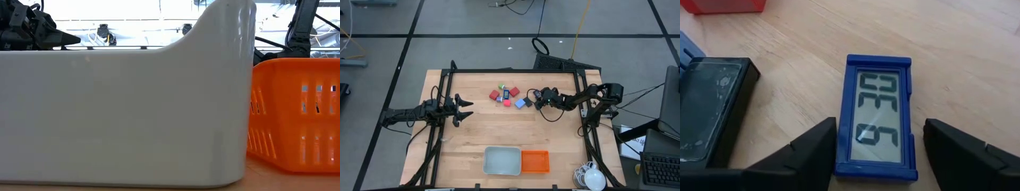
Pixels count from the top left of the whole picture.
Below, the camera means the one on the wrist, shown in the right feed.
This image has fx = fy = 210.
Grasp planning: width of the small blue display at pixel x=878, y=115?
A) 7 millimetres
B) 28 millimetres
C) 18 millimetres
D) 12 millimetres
B
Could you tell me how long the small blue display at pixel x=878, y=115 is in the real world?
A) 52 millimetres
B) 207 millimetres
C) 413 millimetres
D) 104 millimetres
A
